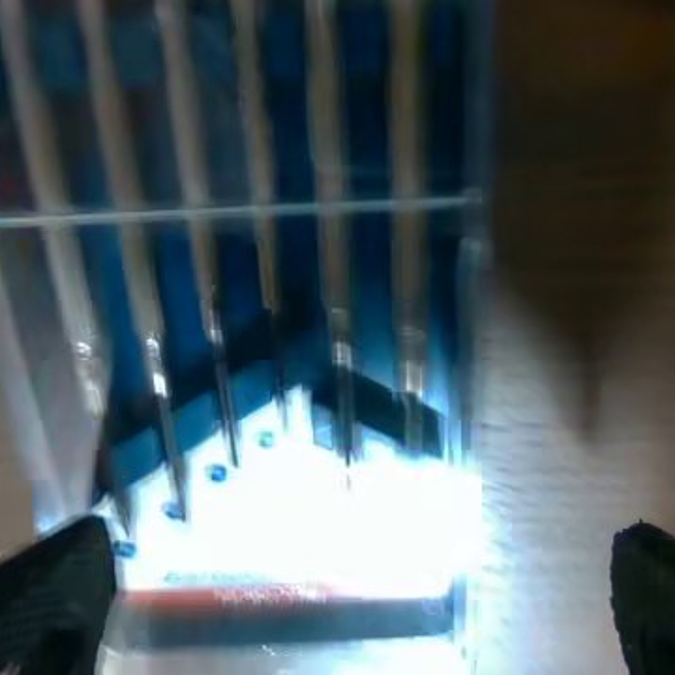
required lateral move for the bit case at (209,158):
Left
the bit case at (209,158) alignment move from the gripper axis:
Left: 2.2 centimeters; up: 5.7 centimeters
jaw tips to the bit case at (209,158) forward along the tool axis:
1.9 centimeters
